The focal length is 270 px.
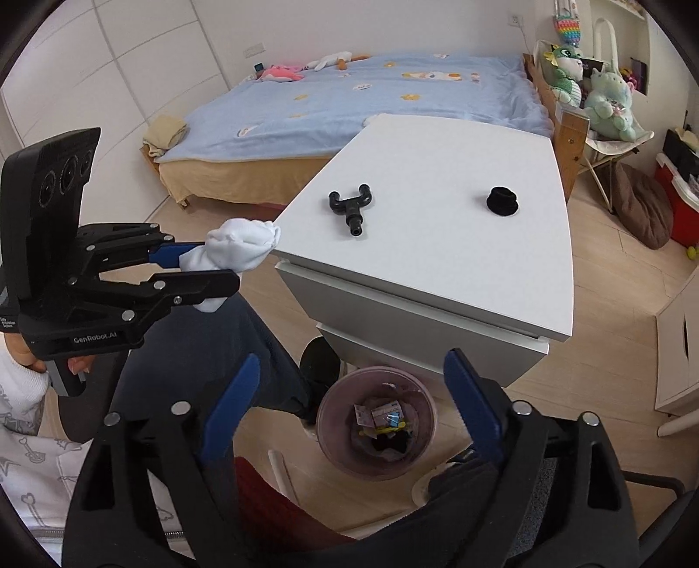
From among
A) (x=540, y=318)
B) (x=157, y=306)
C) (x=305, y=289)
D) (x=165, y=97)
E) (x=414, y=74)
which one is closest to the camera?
(x=157, y=306)

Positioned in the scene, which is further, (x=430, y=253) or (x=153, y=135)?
(x=153, y=135)

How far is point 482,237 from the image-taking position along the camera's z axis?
242mm

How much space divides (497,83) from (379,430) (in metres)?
1.27

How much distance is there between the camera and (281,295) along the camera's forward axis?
89.5 cm

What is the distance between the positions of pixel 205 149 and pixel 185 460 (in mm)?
1177

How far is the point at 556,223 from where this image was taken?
0.23m

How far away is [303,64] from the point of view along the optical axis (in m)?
1.44

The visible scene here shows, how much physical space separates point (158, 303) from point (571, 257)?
336 mm

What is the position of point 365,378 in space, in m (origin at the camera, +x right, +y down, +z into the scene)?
(0.030, 0.183, 0.493)

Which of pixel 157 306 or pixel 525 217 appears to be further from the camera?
pixel 525 217

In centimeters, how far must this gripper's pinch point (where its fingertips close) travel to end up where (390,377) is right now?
38.7

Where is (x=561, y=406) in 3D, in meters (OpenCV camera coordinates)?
(0.547, 0.318, 0.478)

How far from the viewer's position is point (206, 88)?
64.05 inches

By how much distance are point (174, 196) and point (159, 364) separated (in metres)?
1.52

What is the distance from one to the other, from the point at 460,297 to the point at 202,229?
1.41 metres

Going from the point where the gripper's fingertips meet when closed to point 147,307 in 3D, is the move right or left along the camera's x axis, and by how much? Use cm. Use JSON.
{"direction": "left", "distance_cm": 10.4}

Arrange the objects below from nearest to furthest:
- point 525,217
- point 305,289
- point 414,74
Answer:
point 525,217 < point 305,289 < point 414,74

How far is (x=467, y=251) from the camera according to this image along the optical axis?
237mm

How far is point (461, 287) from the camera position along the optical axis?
21.6cm

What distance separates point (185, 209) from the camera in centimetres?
148.1

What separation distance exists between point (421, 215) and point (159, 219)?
6.502ft

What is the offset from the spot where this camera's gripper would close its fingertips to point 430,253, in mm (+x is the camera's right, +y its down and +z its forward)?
(76, -64, 115)

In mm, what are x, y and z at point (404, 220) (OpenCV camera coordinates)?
(58, -67, 278)

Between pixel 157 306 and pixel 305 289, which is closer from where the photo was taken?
pixel 157 306

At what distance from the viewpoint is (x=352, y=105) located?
730mm

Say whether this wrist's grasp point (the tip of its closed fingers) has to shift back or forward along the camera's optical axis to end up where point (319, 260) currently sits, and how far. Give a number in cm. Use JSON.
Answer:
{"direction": "forward", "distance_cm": 14.3}
